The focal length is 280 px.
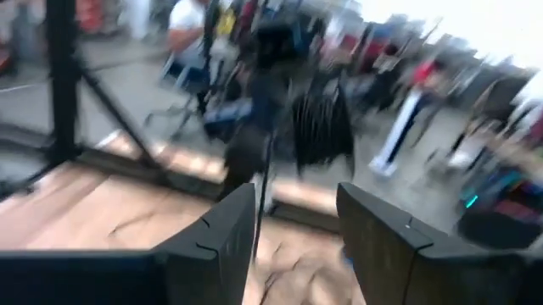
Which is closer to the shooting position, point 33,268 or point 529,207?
point 33,268

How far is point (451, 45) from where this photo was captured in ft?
11.883

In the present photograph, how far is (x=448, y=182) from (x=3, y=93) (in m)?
4.721

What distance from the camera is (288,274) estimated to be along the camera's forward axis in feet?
1.590

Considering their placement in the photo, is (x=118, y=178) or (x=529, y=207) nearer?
(x=118, y=178)

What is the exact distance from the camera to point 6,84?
2.406m

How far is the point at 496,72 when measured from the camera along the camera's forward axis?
3612mm

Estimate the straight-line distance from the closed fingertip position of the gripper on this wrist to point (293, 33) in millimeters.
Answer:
215

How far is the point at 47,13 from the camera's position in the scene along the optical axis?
0.446m

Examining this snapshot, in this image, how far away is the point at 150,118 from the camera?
280.4 centimetres

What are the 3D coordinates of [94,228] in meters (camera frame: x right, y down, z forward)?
(-0.294, 0.131, 0.452)

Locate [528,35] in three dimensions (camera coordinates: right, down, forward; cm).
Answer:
(353.4, -157.8, 371.4)

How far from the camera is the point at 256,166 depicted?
0.538 metres

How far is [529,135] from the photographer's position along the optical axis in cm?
284.8

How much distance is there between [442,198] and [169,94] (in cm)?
355.9

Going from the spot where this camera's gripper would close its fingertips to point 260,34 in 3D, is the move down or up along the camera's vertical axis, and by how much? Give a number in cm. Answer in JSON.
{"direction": "up", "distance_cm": 13.4}

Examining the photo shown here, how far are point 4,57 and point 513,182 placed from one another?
481.5 cm

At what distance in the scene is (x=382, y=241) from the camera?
0.071 meters

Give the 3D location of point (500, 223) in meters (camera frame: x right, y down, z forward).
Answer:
(1.910, 0.609, 2.245)

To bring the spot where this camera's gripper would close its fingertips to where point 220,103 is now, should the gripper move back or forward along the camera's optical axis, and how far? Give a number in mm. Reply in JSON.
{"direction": "forward", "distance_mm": 181}

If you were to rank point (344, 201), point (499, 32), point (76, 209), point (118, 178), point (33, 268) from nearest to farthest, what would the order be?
point (33, 268) → point (344, 201) → point (76, 209) → point (118, 178) → point (499, 32)

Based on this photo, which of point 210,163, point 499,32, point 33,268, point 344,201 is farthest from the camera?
point 499,32

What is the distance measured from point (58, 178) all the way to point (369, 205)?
0.632m

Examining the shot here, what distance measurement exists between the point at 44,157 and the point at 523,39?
17.400 feet

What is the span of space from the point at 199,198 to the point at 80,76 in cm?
32.5

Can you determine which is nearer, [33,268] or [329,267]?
[33,268]

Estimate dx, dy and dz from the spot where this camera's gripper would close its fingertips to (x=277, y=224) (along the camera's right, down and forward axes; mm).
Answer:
(4, 143, 489)
